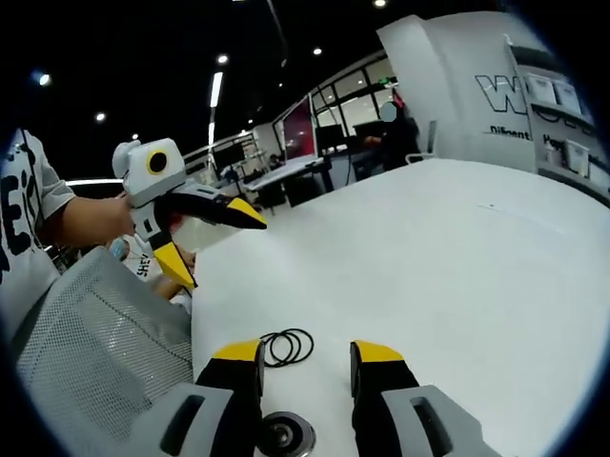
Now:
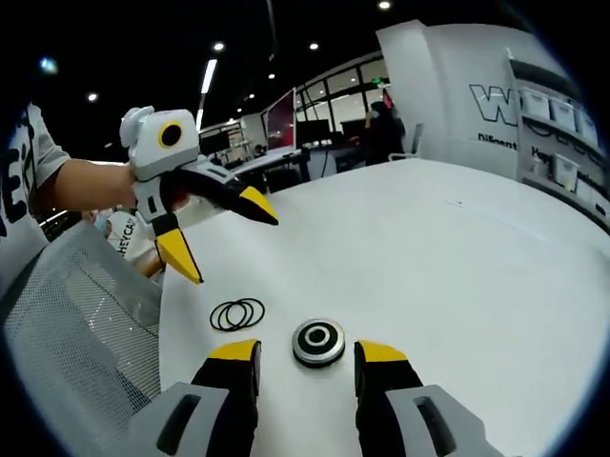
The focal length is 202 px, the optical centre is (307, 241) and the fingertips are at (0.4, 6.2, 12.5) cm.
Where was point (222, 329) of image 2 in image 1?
[267, 365]
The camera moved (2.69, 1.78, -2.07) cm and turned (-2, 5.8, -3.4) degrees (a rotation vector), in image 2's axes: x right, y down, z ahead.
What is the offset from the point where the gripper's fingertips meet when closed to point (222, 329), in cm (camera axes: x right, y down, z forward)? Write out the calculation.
In image 1: (267, 365)
Lens distortion: too large to triangulate
Depth by eye ≈ 18.1 cm
Right of the camera ≈ -8.7 cm
Down from the camera ≈ 9.0 cm
From the fingertips = (right, down, depth) - fingertips = (-8.7, 9.0, 18.1) - (0.4, 6.2, 12.5) = (-9.1, 2.8, 5.6) cm
Between the fingers? no
